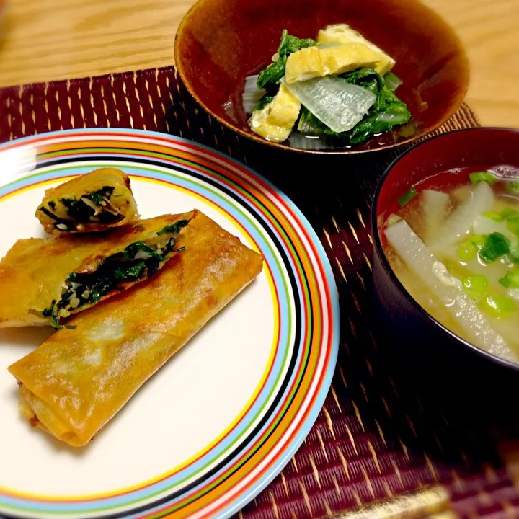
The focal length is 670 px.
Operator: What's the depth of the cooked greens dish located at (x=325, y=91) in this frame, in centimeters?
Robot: About 33.4 cm
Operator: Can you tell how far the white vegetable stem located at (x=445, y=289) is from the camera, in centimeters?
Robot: About 24.3 cm
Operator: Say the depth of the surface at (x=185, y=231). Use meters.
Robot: About 0.284 m
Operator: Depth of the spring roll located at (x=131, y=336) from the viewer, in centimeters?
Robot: About 25.6 cm
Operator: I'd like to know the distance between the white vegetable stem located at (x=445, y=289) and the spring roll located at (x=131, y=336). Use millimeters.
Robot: About 119 mm
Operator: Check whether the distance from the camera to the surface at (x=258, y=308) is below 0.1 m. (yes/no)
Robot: No
